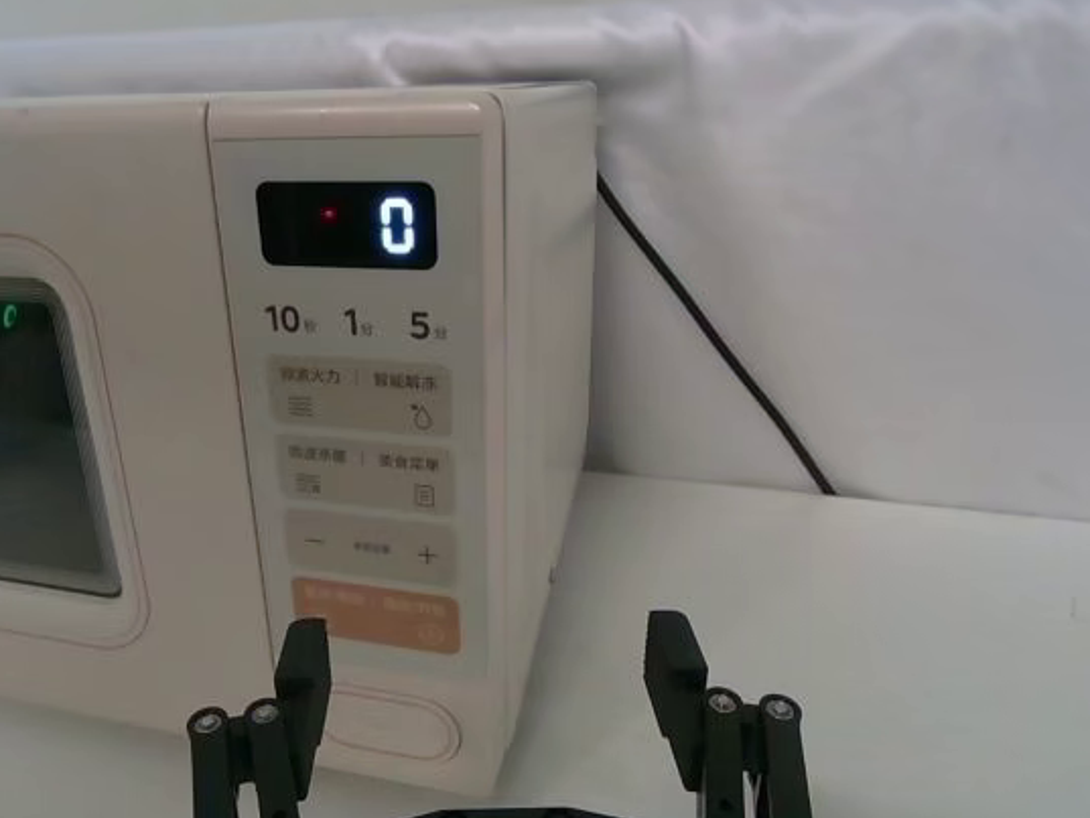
**Say which is more distant from the camera: the control strip or the button.**
That's the button.

**How far is the button near [390, 725] from the control strip near [360, 421], in millimeters?**
They're about 118mm apart.

**Which object lies further away from the lens, the display or the orange key?**
Farther: the orange key

